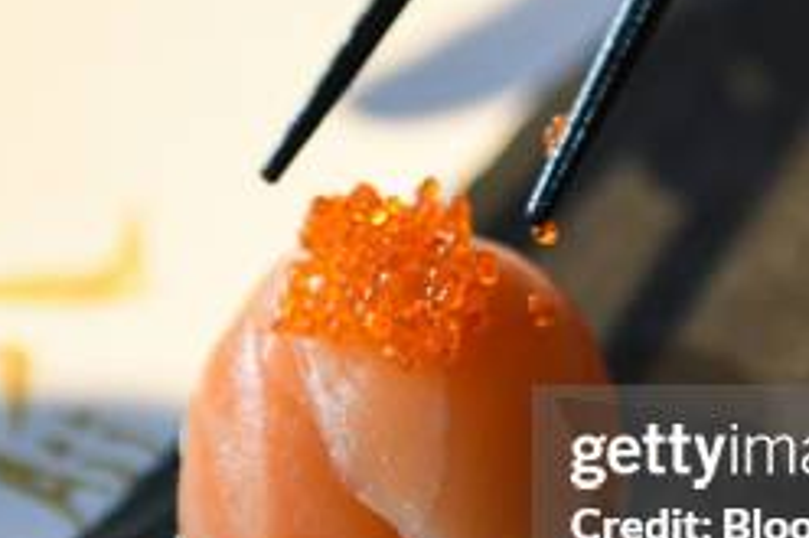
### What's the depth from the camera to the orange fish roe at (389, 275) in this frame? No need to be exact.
12 inches

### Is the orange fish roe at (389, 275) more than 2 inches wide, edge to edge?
no

